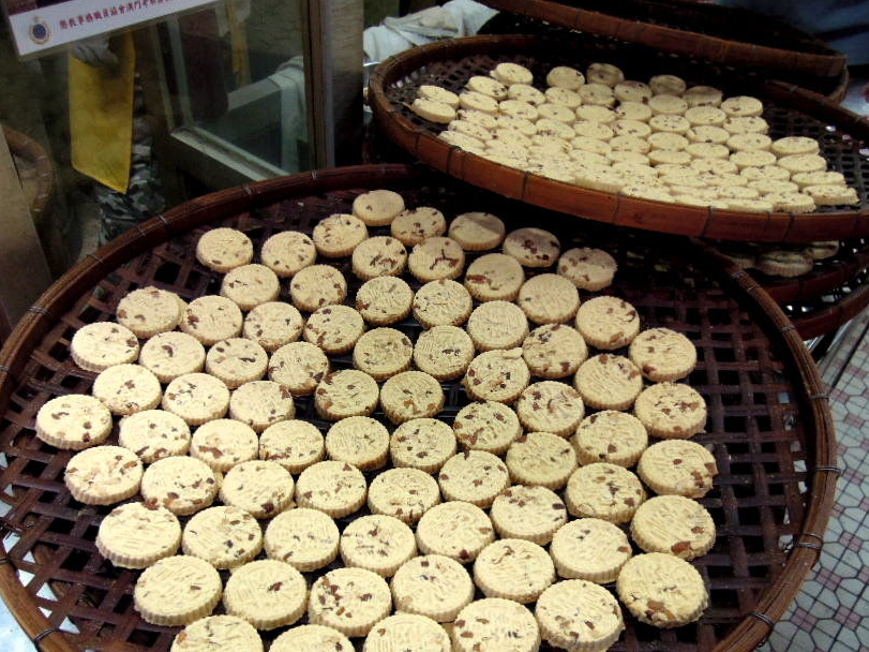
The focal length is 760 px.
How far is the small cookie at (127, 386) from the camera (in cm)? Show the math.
Opposite edges: (92, 389), (162, 389)
True size ≈ 5.6 cm
Apparent size = 162 - 92 = 70 px
Depth = focal length * true size / apparent size = 760 * 5.6 / 70 = 60.8 cm
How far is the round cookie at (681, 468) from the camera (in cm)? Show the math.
Opposite edges: (636, 468), (717, 468)
True size ≈ 6.6 cm
Apparent size = 717 - 636 = 81 px
Depth = focal length * true size / apparent size = 760 * 6.6 / 81 = 61.9 cm
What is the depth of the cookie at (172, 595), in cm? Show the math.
Opposite edges: (133, 591), (222, 591)
True size ≈ 5.8 cm
Apparent size = 222 - 133 = 89 px
Depth = focal length * true size / apparent size = 760 * 5.8 / 89 = 49.5 cm
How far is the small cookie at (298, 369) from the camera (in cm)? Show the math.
Opposite edges: (273, 353), (318, 385)
True size ≈ 5.5 cm
Apparent size = sqrt((318 - 273)^2 + (385 - 353)^2) = 55 px
Depth = focal length * true size / apparent size = 760 * 5.5 / 55 = 76.0 cm
